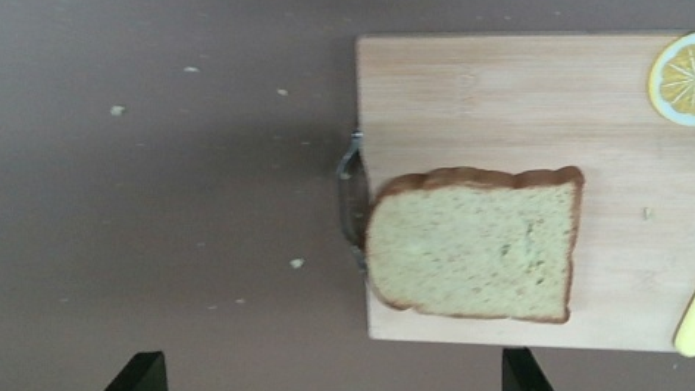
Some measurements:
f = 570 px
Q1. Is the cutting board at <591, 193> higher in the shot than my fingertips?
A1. Yes.

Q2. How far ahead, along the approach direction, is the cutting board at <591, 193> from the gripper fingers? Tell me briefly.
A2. About 21.4 centimeters, forward only.

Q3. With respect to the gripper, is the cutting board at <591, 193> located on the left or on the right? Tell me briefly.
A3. My answer: right.

